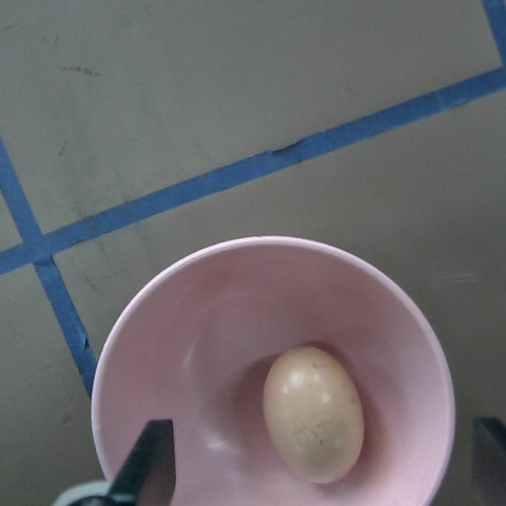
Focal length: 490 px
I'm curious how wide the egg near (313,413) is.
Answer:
Looks like 41 mm.
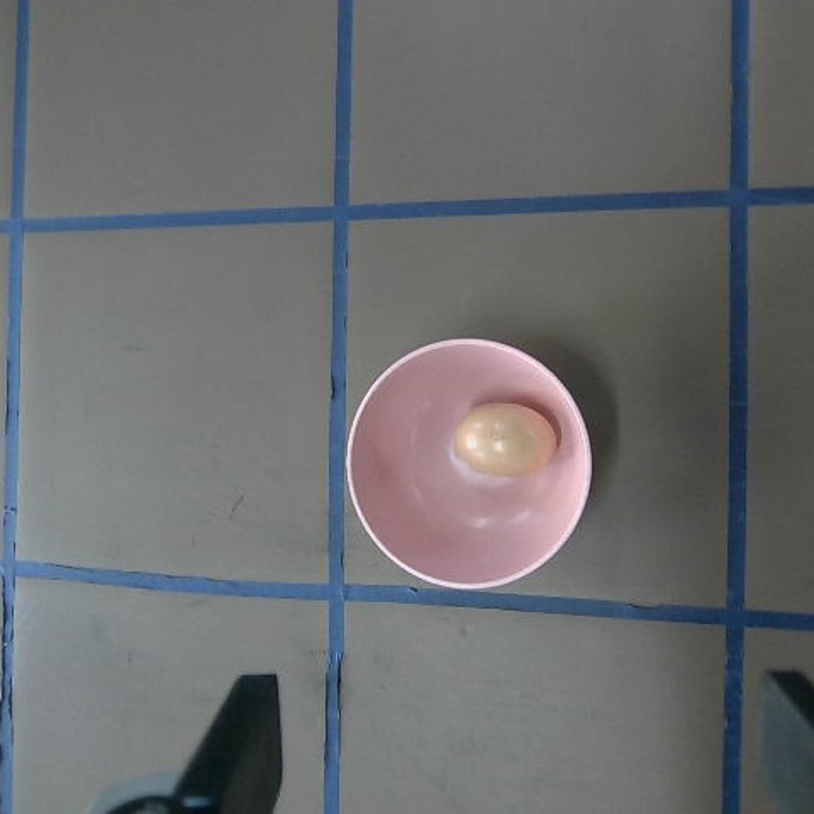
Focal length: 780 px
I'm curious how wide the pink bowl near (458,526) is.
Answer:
Looks like 133 mm.
